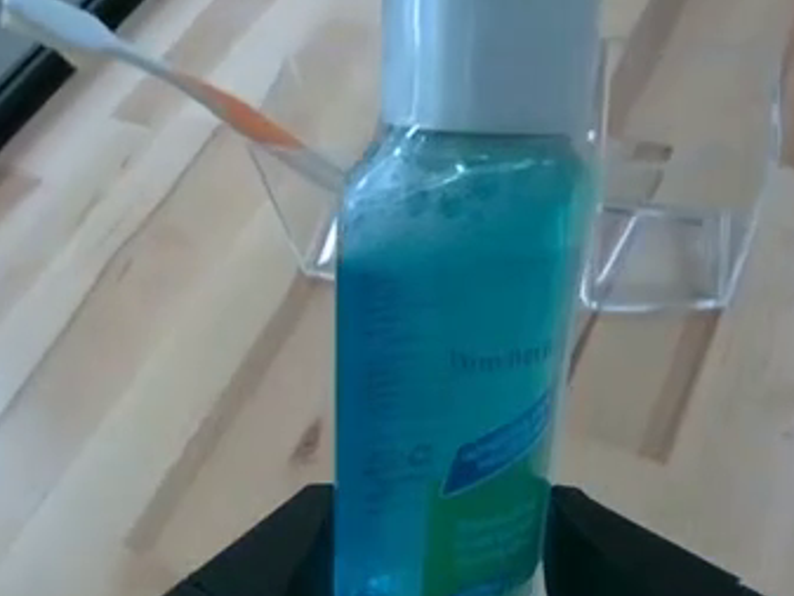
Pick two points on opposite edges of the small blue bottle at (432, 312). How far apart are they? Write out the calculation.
Real size ≈ 2.6 cm
Endpoints: (339, 309), (572, 318)
Apparent size = √((572 - 339)² + (318 - 309)²) = 233 px
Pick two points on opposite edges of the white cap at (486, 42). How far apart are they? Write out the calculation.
Real size ≈ 2.1 cm
Endpoints: (386, 41), (598, 44)
Apparent size = √((598 - 386)² + (44 - 41)²) = 212 px
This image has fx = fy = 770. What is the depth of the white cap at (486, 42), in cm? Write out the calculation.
Depth = focal length × real size / apparent size = 770 × 2.1 / 212 = 7.6 cm
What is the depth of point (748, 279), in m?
0.306
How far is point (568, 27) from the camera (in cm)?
7.3
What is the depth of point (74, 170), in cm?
42.7
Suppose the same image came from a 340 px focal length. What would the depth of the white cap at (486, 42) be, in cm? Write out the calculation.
Depth = focal length × real size / apparent size = 340 × 2.1 / 212 = 3.4 cm
